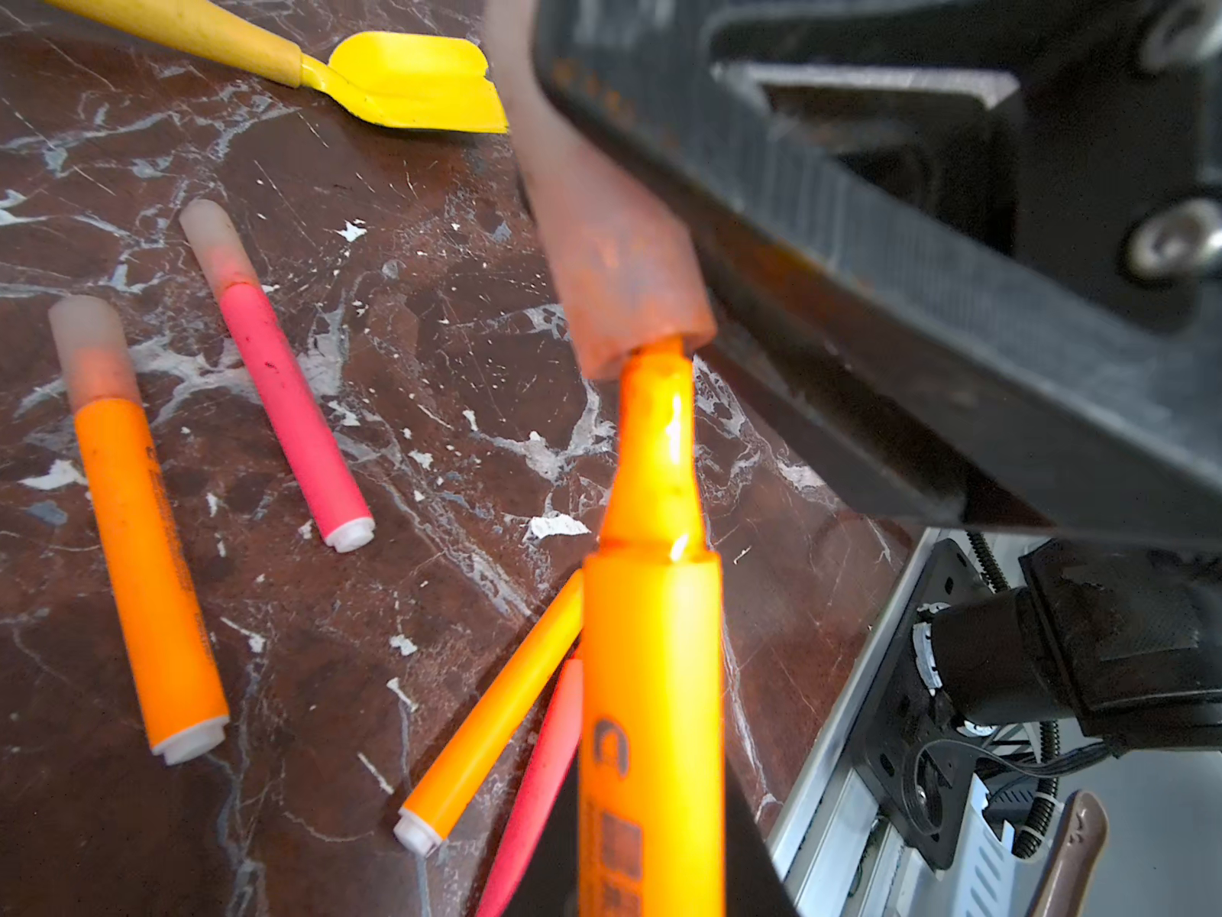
Measuring each object's horizontal distance from the right edge of the image, which is closer, the pink pen at [311, 450] or the pen cap at [98, 367]?
the pink pen
Copying the photo's arrangement of the pen cap at [98, 367] and the pink pen at [311, 450] onto a shelf, which side would the pink pen at [311, 450] occupy, right or left?
right
Suppose the lens faces south horizontally: is the orange pen at [174, 670] more to the west or east of the image centre?
east
Trimming the image from the top edge downward, which of the orange pen at [174, 670] or the pen cap at [98, 367] stays visible longer?
the orange pen
